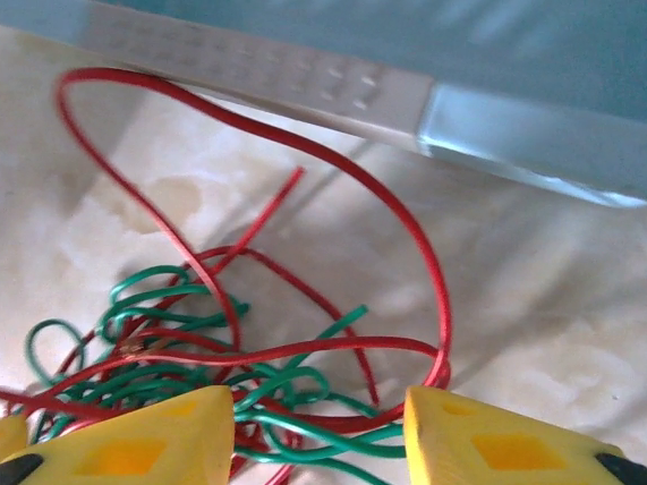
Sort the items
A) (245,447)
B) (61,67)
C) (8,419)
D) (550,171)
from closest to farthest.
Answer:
1. (550,171)
2. (8,419)
3. (245,447)
4. (61,67)

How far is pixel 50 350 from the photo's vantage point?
19.7cm

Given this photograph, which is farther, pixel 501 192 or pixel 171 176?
pixel 171 176

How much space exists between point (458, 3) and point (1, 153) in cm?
21.7

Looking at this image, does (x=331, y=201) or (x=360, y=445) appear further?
(x=331, y=201)

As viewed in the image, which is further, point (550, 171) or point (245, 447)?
point (245, 447)

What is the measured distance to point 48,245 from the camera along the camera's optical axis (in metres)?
0.202

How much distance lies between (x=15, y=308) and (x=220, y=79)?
18.4cm

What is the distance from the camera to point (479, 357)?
0.481 ft

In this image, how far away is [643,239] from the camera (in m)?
0.136

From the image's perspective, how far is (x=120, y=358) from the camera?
0.161 meters

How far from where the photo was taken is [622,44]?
5.43 inches

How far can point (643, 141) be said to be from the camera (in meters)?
0.065

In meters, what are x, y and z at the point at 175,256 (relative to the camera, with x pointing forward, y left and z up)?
(0.182, 0.061, -0.006)

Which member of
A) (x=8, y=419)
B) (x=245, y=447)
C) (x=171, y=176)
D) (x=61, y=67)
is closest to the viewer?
(x=8, y=419)

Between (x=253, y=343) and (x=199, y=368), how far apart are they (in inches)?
0.84

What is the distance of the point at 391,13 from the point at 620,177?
0.398 feet

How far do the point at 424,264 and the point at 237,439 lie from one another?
0.289 feet

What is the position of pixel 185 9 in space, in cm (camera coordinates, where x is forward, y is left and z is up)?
(18.5, 5.8, 9.8)

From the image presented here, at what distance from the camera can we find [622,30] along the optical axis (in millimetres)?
138

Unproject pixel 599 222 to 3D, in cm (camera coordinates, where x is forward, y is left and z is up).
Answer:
(13.9, -8.6, 0.6)

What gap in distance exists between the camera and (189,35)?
0.088 meters

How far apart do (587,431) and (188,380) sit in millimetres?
132
